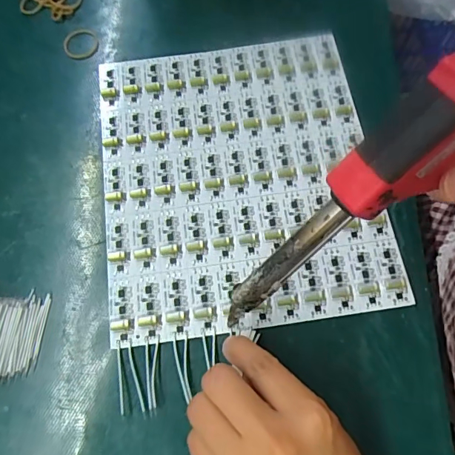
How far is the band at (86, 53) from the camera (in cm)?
37.4
